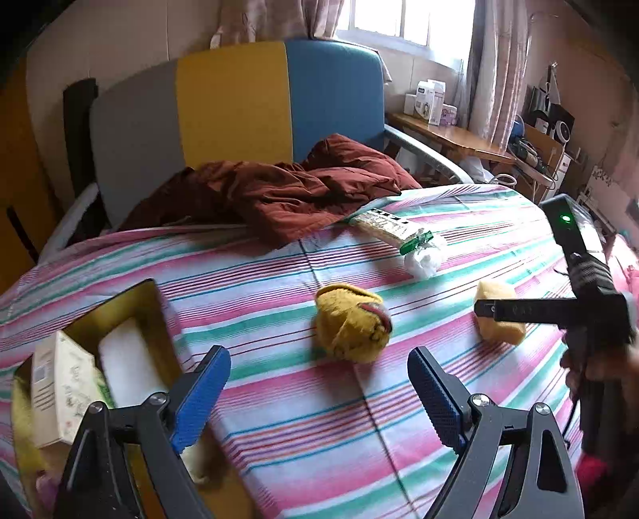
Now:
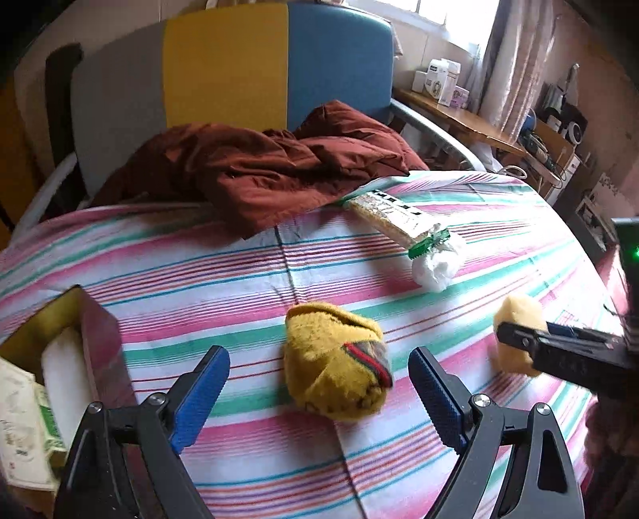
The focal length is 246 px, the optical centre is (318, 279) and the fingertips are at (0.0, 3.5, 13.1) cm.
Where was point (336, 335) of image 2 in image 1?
[352, 300]
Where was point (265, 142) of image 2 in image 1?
[286, 176]
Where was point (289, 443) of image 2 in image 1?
[322, 387]
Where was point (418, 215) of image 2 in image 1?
[406, 224]
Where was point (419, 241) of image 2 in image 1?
[407, 241]
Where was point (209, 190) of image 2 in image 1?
[246, 214]
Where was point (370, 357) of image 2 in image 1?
[374, 309]
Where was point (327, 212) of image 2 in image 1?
[337, 228]
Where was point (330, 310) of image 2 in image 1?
[346, 287]
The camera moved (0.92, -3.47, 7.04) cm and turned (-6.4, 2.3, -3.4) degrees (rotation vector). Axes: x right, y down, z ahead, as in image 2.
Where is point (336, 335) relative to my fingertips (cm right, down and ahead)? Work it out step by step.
In image 1: (352, 300)
Lens distortion: small
With the camera's turn undone = (352, 300) rotated by (6.4, -2.3, 3.4) degrees = (341, 274)
Disparity in y = 274 - 335 = -61 px
Pixels from centre = 274 - 279 = -5 px
Depth = (focal length * move down - pixels from centre * move ahead) / disparity = (246 * (-3.47) - (-5) * 7.04) / (-61) = (-853.62 - (-35.2)) / (-61) = -818.42 / (-61) = 13.4 cm
Right of the camera = (x - centre x) * depth / focal length = (336 - 318) * 13.4 / 246 = 1.0 cm
Down from the camera = (y - centre y) * depth / focal length = (335 - 279) * 13.4 / 246 = 3.1 cm
Offset = (right, down, depth) - fingertips = (1.0, 3.1, 13.4) - (0.0, 3.5, 13.1) = (1.0, -0.4, 0.3) cm
Between the fingers? yes
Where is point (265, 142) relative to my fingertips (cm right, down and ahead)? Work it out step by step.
In image 1: (286, 176)
Lens distortion: too large to triangulate
Estimated depth: about 21.9 cm
Right of the camera: about -5.4 cm
Down from the camera: about -14.0 cm
Offset = (right, down, depth) - fingertips = (-5.4, -14.0, 21.9) - (0.0, 3.5, 13.1) = (-5.4, -17.5, 8.8) cm
Between the fingers? no
